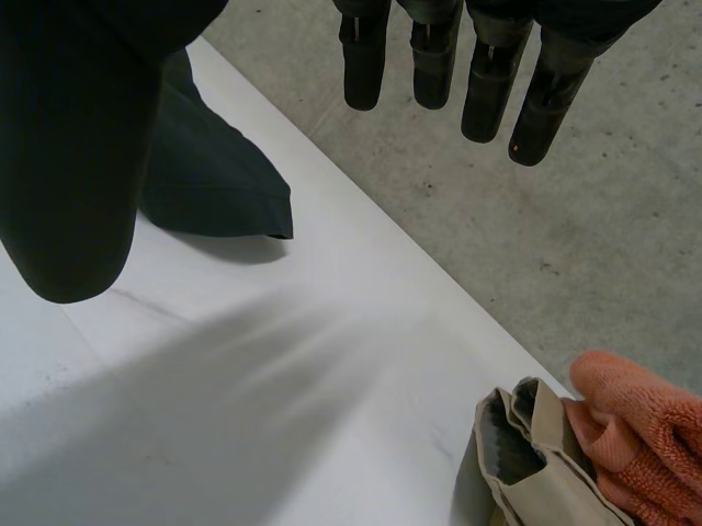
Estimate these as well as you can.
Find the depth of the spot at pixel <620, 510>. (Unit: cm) 21.0
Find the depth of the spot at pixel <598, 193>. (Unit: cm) 57.3
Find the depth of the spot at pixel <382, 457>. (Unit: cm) 24.7
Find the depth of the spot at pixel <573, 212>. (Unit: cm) 58.8
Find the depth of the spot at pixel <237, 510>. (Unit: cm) 17.0
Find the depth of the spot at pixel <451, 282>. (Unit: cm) 64.5
